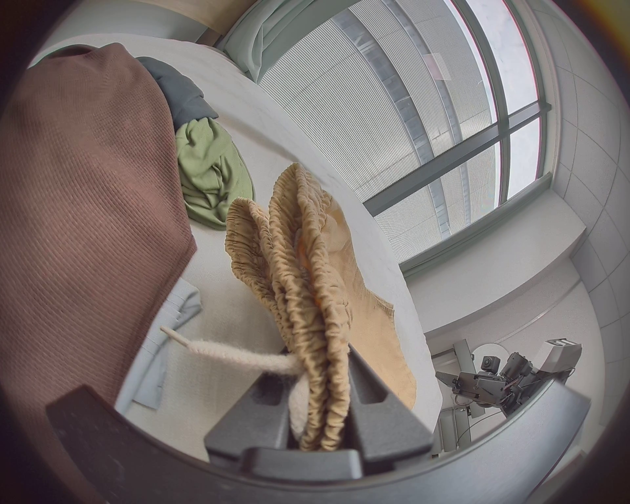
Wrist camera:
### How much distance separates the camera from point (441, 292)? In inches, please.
~65.0 in

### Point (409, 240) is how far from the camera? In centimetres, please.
~175.1 cm

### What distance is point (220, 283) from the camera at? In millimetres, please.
~134 mm

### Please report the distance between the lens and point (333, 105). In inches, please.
~32.6 in

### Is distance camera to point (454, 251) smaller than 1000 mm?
No

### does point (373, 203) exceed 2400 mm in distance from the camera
No

